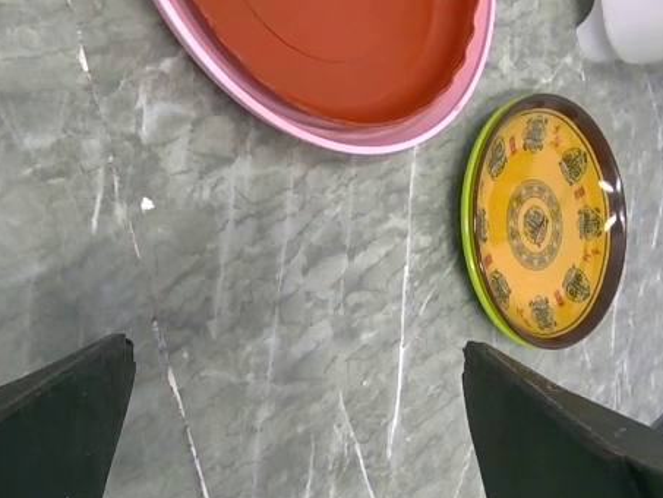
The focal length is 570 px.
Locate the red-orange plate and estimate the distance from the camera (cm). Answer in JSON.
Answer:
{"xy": [322, 16], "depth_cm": 26.9}

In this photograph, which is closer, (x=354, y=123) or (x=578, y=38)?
(x=354, y=123)

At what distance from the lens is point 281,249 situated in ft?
0.843

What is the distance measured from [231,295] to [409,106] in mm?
125

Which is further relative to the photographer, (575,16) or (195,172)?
(575,16)

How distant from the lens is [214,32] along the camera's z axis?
0.706 feet

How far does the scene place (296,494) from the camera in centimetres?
25.6

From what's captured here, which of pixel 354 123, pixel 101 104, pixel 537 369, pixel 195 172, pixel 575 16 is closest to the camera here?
pixel 101 104

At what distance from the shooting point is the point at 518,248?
0.345 metres

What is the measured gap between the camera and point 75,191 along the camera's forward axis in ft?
0.676

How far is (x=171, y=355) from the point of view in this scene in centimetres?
22.4

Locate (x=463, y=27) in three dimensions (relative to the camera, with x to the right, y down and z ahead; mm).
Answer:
(68, -115, 306)

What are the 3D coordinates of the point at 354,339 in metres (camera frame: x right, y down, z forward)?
(0.011, 0.044, 0.280)

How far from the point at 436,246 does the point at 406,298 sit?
3.6 cm

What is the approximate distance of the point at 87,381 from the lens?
0.386ft

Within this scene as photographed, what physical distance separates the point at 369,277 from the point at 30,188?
0.515ft

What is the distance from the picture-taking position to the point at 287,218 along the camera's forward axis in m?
0.260

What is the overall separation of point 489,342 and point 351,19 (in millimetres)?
195
